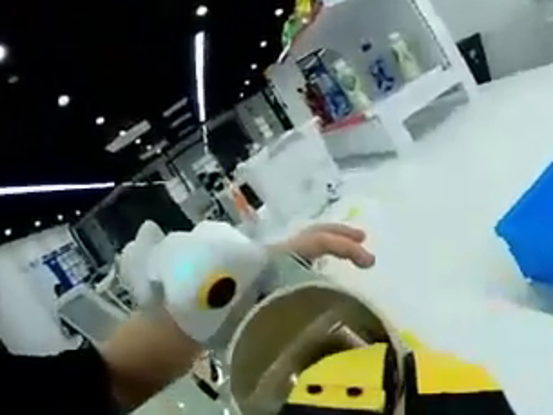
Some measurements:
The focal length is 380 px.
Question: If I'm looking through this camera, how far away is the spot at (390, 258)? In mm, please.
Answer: 580

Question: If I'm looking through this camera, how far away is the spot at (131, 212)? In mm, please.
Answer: 6900

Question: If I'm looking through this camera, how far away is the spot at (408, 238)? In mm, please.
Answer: 595

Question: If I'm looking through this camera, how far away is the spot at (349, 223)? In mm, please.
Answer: 859

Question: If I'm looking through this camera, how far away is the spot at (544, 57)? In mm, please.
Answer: 2160

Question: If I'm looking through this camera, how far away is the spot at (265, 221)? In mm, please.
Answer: 1488

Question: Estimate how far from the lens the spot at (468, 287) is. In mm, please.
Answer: 385

